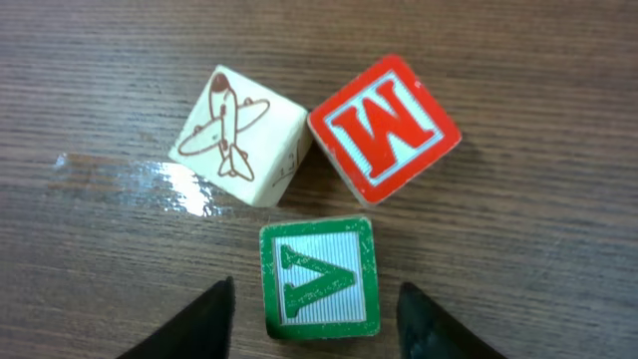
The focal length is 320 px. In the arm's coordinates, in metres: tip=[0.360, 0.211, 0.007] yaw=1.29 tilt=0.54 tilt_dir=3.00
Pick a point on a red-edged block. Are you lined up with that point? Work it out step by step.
Red-edged block: at (382, 126)
Spot straight below the gripper: (315, 297)
Error right in the picture ≈ 0.018 m
Error up in the picture ≈ 0.048 m
Picture right, in the arm's axes = (cos(yaw), sin(yaw)) = (cos(1.29), sin(1.29)) = (0.277, 0.961)
Picture up, in the arm's axes = (-sin(yaw), cos(yaw)) = (-0.961, 0.277)
Move = error right * picture right + error up * picture up = 0.018 * (0.277, 0.961) + 0.048 * (-0.961, 0.277) = (-0.041, 0.031) m
Target = tip + move = (0.360, 0.211) + (-0.041, 0.031) = (0.319, 0.242) m
Length of the move = sqrt((-0.041)^2 + 0.031^2) = 0.051 m
Lined up (within 0.02 m)? 0.051 >= 0.02, so no
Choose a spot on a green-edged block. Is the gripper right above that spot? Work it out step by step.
Green-edged block: at (317, 252)
Spot straight below the gripper: (315, 297)
Error right in the picture ≈ 0.001 m
Error up in the picture ≈ 0.015 m
Picture right, in the arm's axes = (cos(yaw), sin(yaw)) = (cos(1.29), sin(1.29)) = (0.277, 0.961)
Picture up, in the arm's axes = (-sin(yaw), cos(yaw)) = (-0.961, 0.277)
Move = error right * picture right + error up * picture up = 0.001 * (0.277, 0.961) + 0.015 * (-0.961, 0.277) = (-0.014, 0.005) m
Target = tip + move = (0.360, 0.211) + (-0.014, 0.005) = (0.346, 0.216) m
Length of the move = sqrt((-0.014)^2 + 0.005^2) = 0.015 m
Lined up (within 0.02 m)? 0.015 < 0.02, so yes
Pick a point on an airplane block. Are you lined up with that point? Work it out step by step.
Airplane block: at (244, 140)
Spot straight below the gripper: (315, 297)
Error right in the picture ≈ -0.019 m
Error up in the picture ≈ 0.044 m
Picture right, in the arm's axes = (cos(yaw), sin(yaw)) = (cos(1.29), sin(1.29)) = (0.277, 0.961)
Picture up, in the arm's axes = (-sin(yaw), cos(yaw)) = (-0.961, 0.277)
Move = error right * picture right + error up * picture up = -0.019 * (0.277, 0.961) + 0.044 * (-0.961, 0.277) = (-0.048, -0.006) m
Target = tip + move = (0.360, 0.211) + (-0.048, -0.006) = (0.312, 0.205) m
Length of the move = sqrt((-0.048)^2 + (-0.006)^2) = 0.048 m
Lined up (within 0.02 m)? 0.048 >= 0.02, so no
